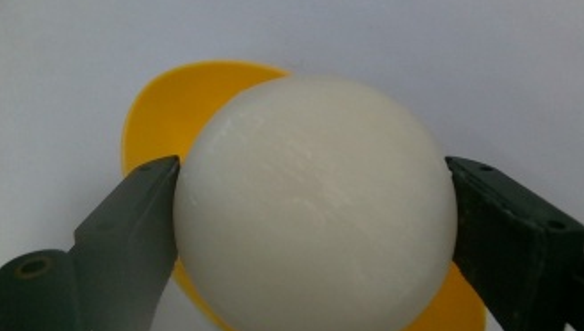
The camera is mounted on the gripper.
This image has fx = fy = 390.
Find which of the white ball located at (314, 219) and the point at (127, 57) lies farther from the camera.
the point at (127, 57)
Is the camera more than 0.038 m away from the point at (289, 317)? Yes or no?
yes
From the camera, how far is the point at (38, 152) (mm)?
~194 mm
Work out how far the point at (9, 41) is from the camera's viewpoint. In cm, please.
~22.0 cm
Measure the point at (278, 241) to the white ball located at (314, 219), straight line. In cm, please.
~0.8 cm
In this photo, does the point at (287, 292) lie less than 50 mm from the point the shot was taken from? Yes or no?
no
